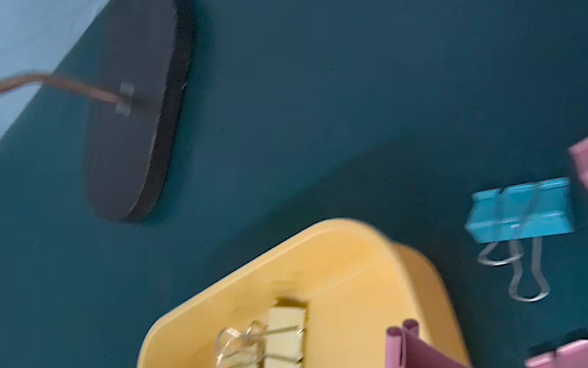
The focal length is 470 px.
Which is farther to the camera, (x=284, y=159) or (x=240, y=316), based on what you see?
(x=284, y=159)

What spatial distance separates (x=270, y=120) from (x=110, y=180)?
0.654ft

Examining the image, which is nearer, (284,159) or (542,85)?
(542,85)

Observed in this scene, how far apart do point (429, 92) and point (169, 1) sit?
0.271m

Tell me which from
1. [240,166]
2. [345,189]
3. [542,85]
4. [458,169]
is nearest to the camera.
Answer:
[542,85]

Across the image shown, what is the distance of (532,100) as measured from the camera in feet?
0.830

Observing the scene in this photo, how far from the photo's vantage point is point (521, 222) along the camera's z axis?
229 mm

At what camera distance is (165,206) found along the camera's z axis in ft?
1.561

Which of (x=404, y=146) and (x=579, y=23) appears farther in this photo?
(x=404, y=146)

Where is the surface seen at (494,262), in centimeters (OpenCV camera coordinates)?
(11.4, 4.1, 25.1)

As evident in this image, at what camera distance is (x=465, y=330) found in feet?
0.838

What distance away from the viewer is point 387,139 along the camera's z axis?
315mm

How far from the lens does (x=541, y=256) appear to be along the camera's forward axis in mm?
234

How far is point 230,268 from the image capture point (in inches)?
15.83

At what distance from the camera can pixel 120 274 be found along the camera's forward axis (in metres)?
0.512

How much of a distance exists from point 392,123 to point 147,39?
0.273 meters

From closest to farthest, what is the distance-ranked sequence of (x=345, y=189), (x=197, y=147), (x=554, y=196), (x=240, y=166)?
(x=554, y=196)
(x=345, y=189)
(x=240, y=166)
(x=197, y=147)

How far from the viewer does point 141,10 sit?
0.502 m

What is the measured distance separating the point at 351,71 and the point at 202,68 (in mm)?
170

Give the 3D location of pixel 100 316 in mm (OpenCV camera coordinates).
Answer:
(-198, 133, 528)

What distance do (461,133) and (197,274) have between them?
25.9 cm

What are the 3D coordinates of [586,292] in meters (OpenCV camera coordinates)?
(0.150, 0.050, 0.215)

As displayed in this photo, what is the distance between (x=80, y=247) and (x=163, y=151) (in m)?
0.179
